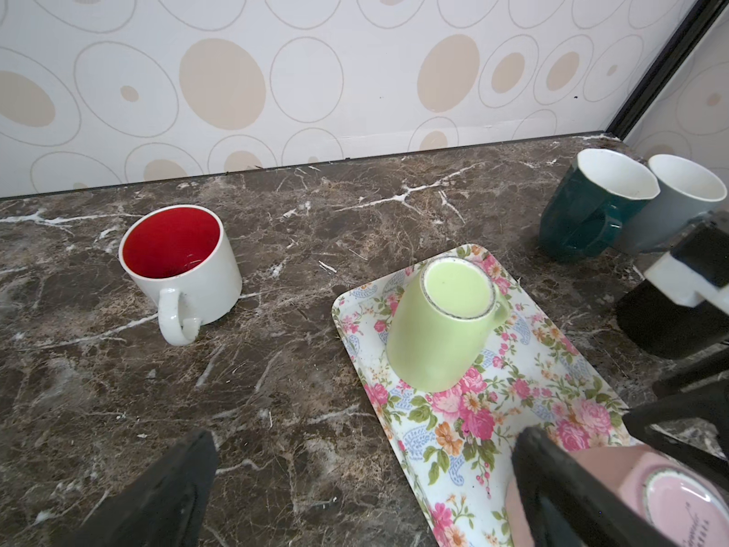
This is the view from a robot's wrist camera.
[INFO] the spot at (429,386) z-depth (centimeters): 27.8
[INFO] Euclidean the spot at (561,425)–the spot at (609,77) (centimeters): 61.7
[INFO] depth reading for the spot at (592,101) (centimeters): 59.8
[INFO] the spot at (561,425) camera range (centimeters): 28.3
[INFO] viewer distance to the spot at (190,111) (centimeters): 41.3
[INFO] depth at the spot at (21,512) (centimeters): 22.0
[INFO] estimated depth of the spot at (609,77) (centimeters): 56.9
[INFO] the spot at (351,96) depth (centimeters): 46.6
